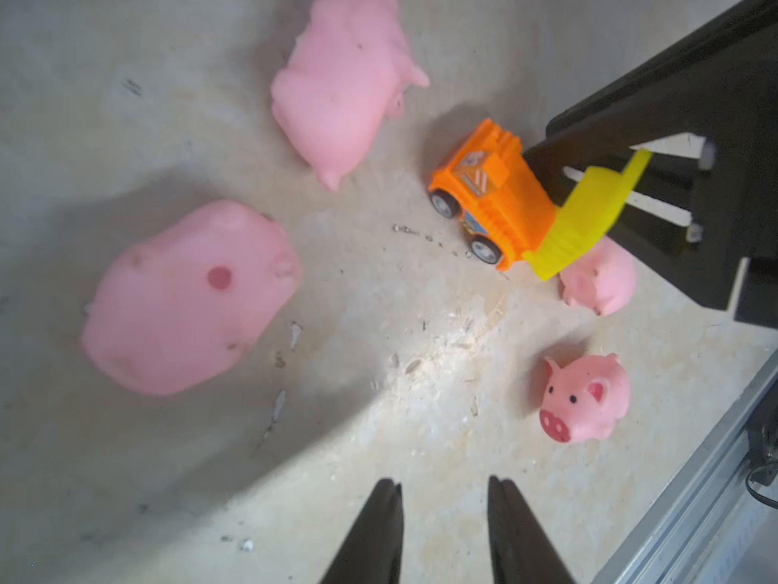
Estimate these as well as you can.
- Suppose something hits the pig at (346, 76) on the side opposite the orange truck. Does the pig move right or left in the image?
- Right.
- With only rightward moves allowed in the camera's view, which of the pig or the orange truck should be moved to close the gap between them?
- The pig.
